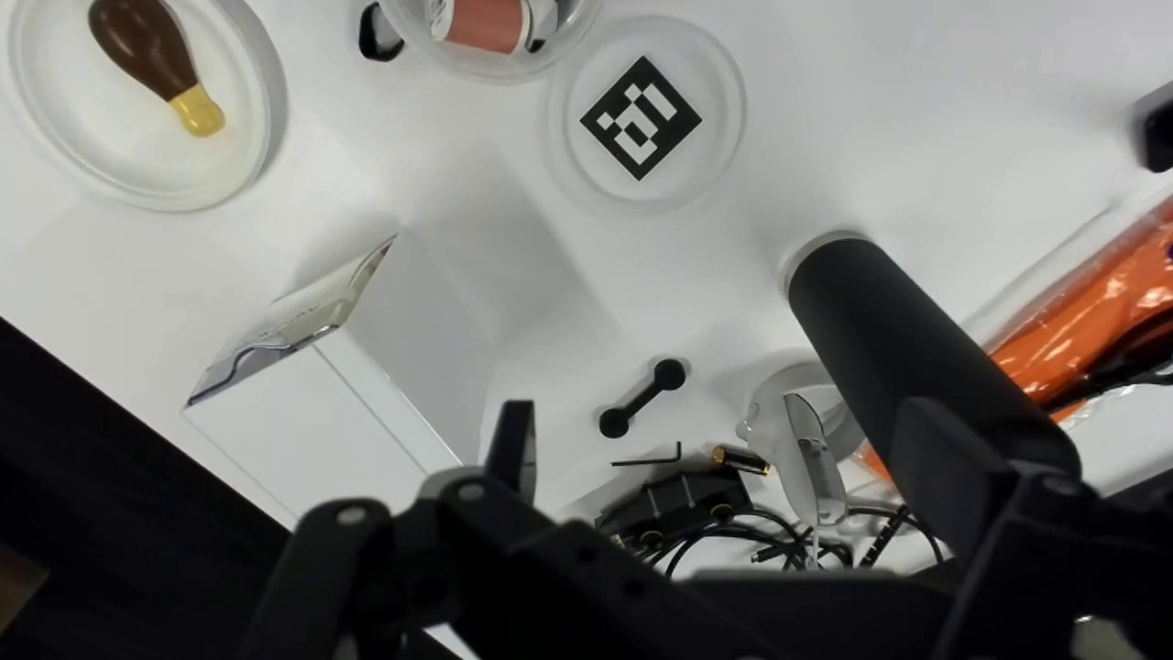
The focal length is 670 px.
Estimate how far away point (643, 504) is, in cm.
56.2
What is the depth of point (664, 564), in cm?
61.1
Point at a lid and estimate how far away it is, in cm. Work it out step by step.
Pixel: (645, 117)
Edges: (547, 115), (744, 115)
Apparent size = 744 − 547 = 197 px
Actual size ≈ 12.4 cm
Distance = focal length × actual size / apparent size = 670 × 12.4 / 197 = 42.2 cm
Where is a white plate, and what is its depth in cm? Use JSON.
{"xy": [107, 131], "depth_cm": 42.1}
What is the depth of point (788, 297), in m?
0.464
